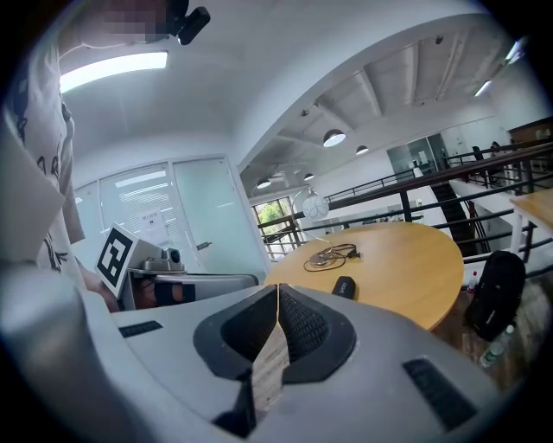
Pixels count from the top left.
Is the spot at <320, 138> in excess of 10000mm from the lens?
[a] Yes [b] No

[b]

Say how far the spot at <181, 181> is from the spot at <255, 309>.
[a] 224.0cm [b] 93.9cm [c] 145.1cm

[a]

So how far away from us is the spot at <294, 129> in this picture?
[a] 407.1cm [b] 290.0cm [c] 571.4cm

[a]

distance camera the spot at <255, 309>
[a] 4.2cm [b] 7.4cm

[b]

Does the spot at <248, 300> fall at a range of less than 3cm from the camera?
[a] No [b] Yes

[a]

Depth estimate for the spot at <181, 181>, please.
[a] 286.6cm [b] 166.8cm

[b]

